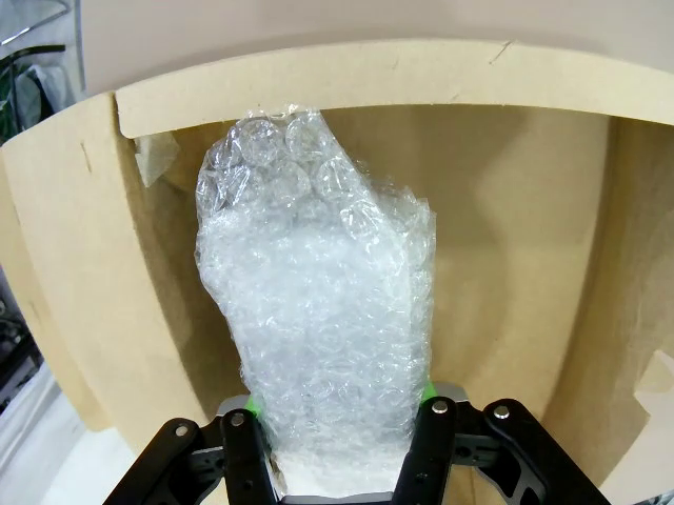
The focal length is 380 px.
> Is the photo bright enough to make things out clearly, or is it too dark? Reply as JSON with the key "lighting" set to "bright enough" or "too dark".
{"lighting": "bright enough"}
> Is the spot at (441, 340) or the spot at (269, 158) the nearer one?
spot at (269, 158)
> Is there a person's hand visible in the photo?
No, there is no hand in view.
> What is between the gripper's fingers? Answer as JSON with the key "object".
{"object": "something wrapped in clear bubble wrap"}
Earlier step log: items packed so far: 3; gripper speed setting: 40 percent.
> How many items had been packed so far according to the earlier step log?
3 items
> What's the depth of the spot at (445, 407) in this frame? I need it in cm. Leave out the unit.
10.1
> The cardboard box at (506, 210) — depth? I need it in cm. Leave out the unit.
17.1
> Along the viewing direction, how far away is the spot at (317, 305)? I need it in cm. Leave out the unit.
9.1
